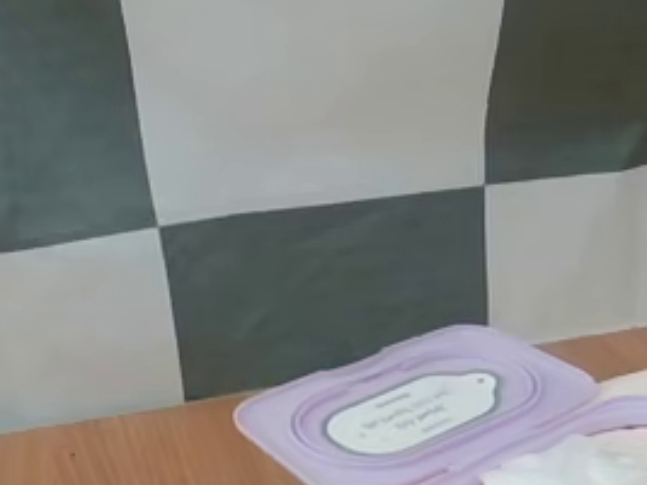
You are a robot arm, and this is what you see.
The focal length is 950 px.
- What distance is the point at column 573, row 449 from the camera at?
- 26.2 cm
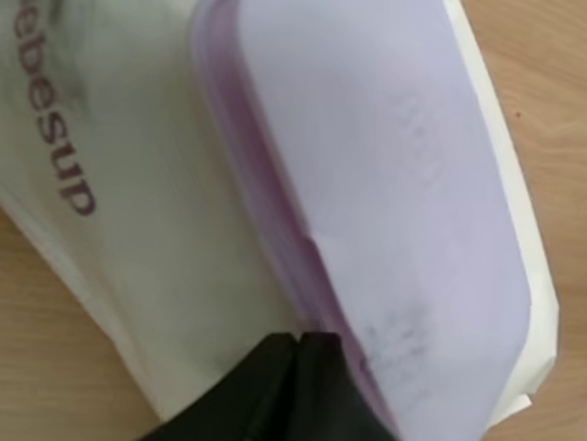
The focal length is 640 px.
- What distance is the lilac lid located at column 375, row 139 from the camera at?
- 11.8 cm
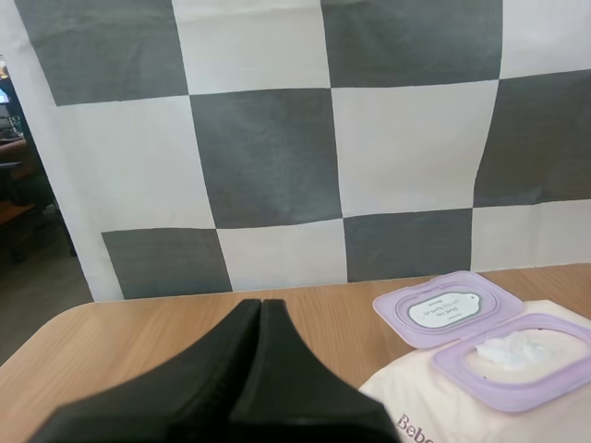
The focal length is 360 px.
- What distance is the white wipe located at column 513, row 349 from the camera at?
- 23.4 cm
